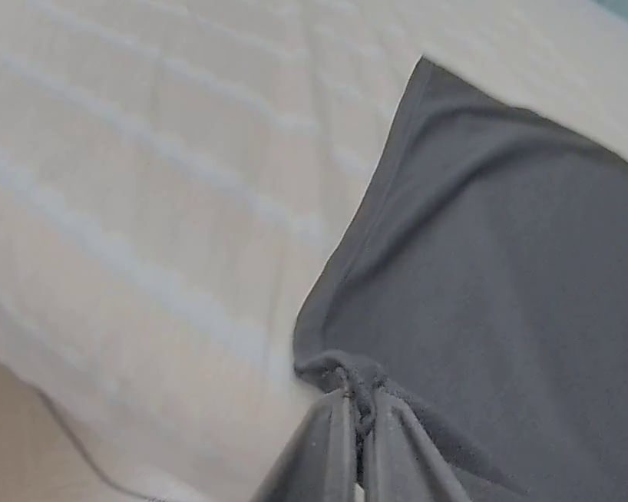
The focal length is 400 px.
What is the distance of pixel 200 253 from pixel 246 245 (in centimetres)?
2.7

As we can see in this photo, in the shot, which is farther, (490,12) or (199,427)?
(490,12)

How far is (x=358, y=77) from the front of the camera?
34.4cm

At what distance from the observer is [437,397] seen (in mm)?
198

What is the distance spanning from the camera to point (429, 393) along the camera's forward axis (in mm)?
199

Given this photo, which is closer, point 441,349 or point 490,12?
point 441,349

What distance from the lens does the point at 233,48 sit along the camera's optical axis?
329 millimetres

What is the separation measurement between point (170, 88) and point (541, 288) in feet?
1.012

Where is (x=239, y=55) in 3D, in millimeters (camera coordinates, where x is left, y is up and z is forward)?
(69, 170, 325)

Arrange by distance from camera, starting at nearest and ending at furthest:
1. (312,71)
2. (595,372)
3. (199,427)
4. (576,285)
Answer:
(199,427)
(595,372)
(576,285)
(312,71)

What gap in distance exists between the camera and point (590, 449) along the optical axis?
0.573 feet

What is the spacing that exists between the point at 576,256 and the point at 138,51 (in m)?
0.398

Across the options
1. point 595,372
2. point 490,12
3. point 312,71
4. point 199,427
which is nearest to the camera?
point 199,427

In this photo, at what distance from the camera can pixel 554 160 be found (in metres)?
0.331

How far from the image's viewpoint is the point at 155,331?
0.200m

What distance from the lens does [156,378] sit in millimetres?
197

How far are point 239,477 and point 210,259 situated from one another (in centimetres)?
12.3

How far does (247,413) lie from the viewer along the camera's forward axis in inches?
7.59

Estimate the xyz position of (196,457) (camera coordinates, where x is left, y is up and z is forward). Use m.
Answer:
(0.067, -0.118, 0.215)

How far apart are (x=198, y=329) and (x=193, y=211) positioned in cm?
7.1

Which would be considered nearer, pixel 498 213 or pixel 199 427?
pixel 199 427

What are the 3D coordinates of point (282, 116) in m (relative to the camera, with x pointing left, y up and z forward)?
(0.025, 0.102, 0.292)
